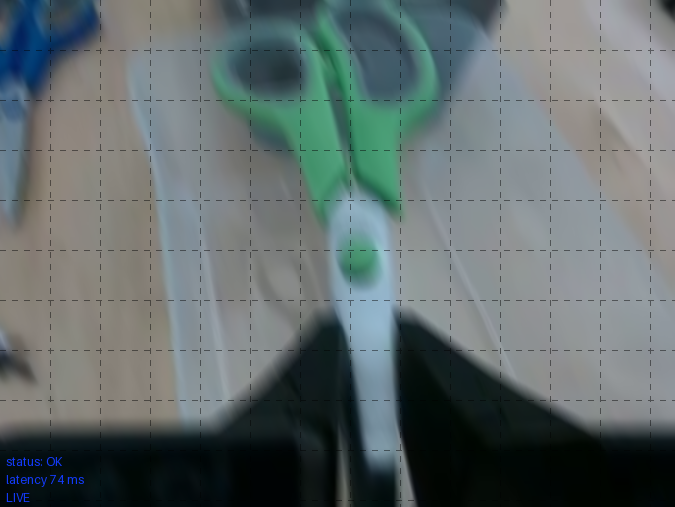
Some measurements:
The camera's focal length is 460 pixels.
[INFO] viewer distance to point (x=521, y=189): 25.0cm
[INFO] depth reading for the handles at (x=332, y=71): 13.0cm
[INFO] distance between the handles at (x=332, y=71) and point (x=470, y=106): 18.0cm
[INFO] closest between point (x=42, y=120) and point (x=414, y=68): point (x=414, y=68)
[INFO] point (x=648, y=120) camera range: 28.9cm
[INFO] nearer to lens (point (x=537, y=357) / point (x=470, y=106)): point (x=537, y=357)
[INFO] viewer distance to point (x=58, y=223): 21.7cm
